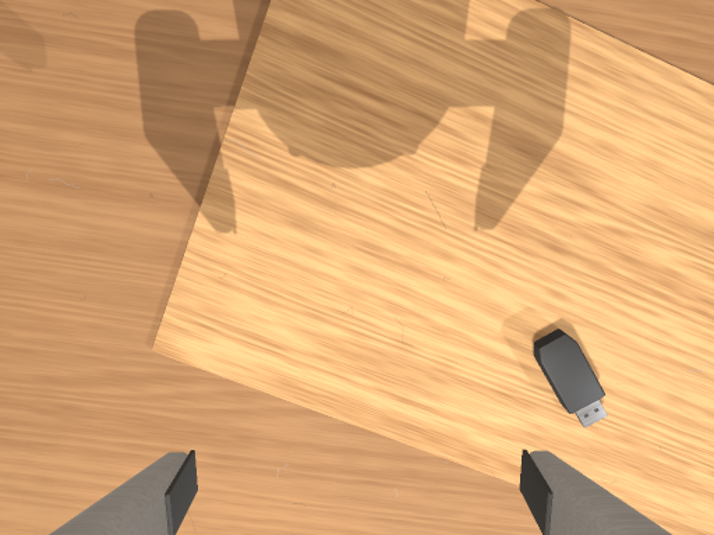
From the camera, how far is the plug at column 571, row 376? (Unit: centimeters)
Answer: 21.2 cm.
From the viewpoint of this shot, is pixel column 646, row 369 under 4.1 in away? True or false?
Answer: false
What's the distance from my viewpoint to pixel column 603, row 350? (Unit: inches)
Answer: Looks like 8.7 in.
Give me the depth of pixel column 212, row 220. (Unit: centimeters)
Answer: 20.5 cm or so.
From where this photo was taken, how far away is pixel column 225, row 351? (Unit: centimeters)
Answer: Estimated at 21.9 cm.
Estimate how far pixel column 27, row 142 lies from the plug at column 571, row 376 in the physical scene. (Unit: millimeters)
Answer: Straight line: 258 mm.
